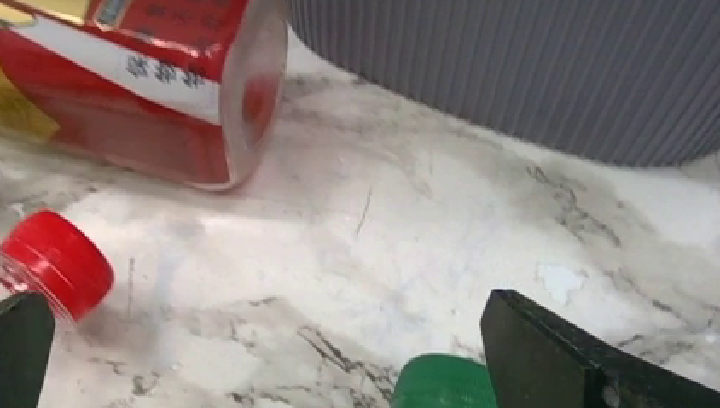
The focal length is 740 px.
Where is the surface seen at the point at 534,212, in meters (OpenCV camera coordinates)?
(0.060, 0.003, 0.264)

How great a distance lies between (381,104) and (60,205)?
0.410 ft

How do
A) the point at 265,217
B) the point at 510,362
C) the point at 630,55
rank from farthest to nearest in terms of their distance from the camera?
1. the point at 265,217
2. the point at 630,55
3. the point at 510,362

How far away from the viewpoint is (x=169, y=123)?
0.719 feet

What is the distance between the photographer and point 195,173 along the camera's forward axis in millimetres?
237

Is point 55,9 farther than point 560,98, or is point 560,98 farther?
point 560,98

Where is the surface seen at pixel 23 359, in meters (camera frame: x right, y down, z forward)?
(-0.062, 0.029, 0.130)

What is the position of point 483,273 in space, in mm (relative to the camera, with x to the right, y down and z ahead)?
(40, 23, 249)

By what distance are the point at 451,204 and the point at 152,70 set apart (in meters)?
0.11

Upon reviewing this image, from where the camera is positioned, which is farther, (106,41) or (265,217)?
(265,217)

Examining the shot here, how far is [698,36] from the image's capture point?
0.22 meters

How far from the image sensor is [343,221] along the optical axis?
0.26 metres

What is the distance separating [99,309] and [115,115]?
0.207 feet

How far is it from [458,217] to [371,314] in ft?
0.16

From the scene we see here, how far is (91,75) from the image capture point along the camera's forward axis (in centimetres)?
21.4

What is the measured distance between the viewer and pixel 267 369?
225 mm

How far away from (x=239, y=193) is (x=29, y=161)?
79 mm

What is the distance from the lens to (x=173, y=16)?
214 mm

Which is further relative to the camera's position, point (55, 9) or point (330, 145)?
point (330, 145)

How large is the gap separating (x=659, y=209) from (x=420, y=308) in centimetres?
9.5

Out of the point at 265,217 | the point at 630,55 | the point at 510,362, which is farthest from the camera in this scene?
the point at 265,217

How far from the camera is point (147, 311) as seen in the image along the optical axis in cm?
23.3

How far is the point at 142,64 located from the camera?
0.21 meters
